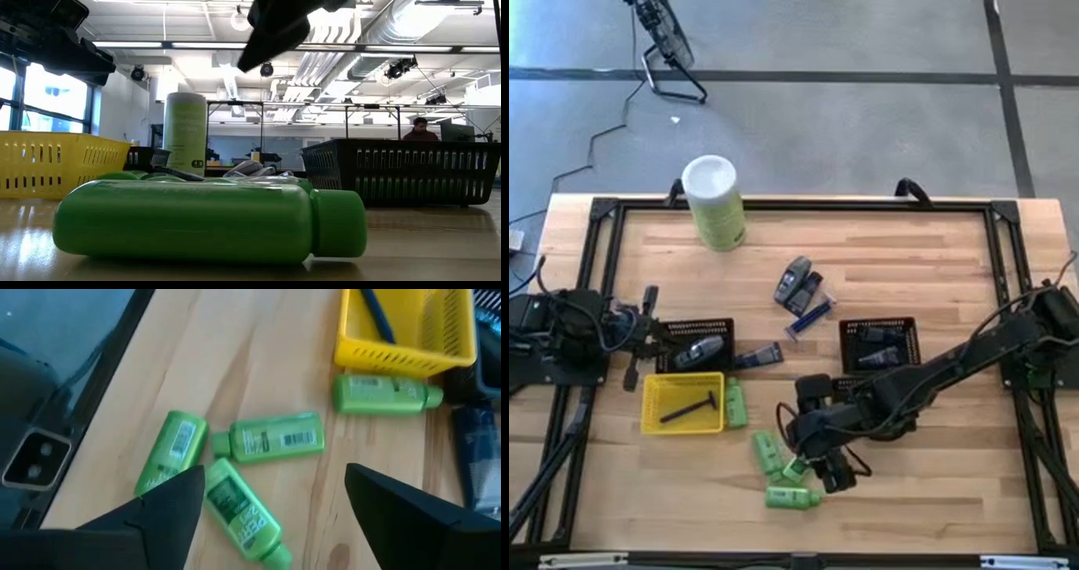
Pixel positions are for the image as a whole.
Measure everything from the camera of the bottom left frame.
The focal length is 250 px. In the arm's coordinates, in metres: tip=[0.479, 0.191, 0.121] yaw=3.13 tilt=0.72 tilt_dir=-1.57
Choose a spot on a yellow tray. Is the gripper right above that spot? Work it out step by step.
Yellow tray: at (407, 351)
Spot straight below the gripper: (268, 499)
Error right in the picture ≈ 0.115 m
Error up in the picture ≈ 0.112 m
Picture right, in the arm's axes = (cos(yaw), sin(yaw)) = (cos(3.13), sin(3.13)) = (-1.000, 0.012)
Picture up, in the arm's axes = (-sin(yaw), cos(yaw)) = (-0.012, -1.000)
Move = error right × picture right + error up × picture up = 0.115 × (-1.000, 0.012) + 0.112 × (-0.012, -1.000) = (-0.116, -0.111) m
New position = tip + move = (0.479, 0.191) + (-0.116, -0.111) = (0.363, 0.080) m
Distance to move = √((-0.116)² + (-0.111)²) = 0.161 m
Lined up (within 0.02 m)? 0.161 ≥ 0.02, so no
